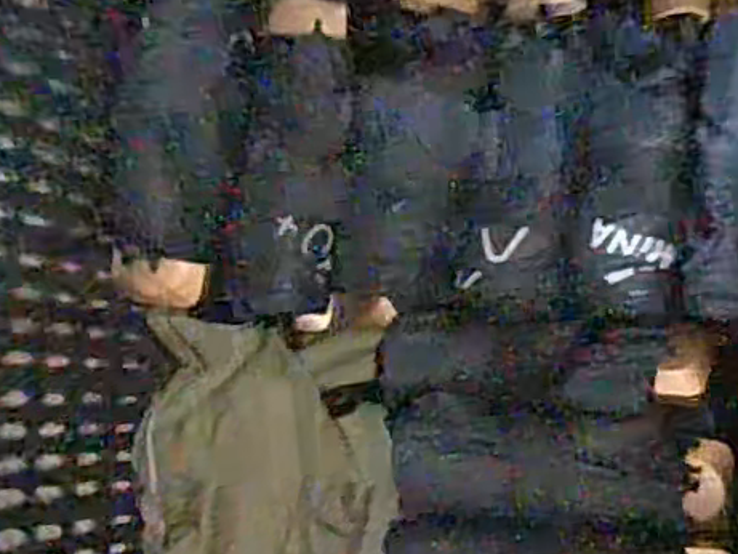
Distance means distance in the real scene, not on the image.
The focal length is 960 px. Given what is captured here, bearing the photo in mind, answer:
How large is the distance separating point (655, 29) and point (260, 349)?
10.95 inches

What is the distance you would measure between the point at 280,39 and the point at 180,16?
5.2 cm

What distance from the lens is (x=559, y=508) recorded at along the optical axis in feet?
1.561

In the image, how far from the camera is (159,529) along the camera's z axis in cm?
54.3

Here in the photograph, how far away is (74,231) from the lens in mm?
504

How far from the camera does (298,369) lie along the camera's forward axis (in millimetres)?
570

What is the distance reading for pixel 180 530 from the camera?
1.797 feet

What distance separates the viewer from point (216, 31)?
1.689 feet

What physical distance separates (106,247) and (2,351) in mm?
77

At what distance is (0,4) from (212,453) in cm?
25.5

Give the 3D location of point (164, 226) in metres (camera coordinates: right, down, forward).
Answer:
(-0.105, -0.025, 0.526)

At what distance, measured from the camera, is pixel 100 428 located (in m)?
0.524

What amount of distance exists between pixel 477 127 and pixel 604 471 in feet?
0.630

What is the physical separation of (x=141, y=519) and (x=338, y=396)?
0.419 ft

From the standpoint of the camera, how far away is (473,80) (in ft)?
1.691

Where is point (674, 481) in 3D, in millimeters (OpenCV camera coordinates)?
(153, 102, 459)

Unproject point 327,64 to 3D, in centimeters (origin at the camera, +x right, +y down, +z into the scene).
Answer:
(-1.9, -11.3, 52.8)

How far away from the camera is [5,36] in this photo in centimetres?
46.0
